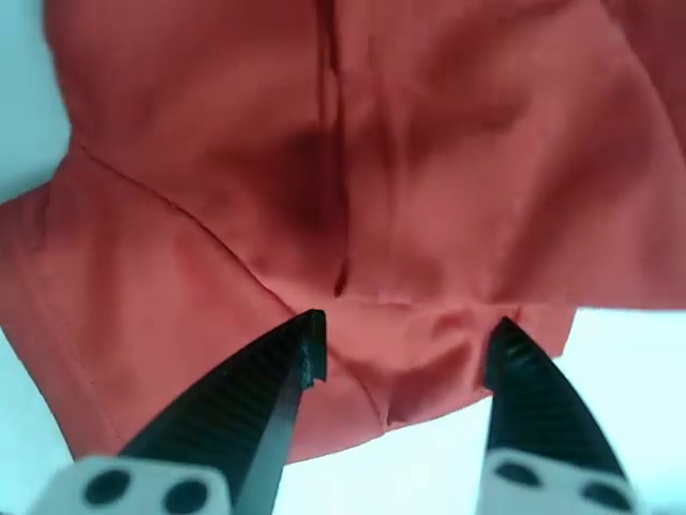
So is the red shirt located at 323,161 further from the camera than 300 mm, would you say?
no
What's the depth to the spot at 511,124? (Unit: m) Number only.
0.15
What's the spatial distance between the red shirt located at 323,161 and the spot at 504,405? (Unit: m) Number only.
0.09
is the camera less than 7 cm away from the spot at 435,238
no
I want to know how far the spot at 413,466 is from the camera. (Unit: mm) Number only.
189
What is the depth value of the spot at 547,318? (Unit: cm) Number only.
17
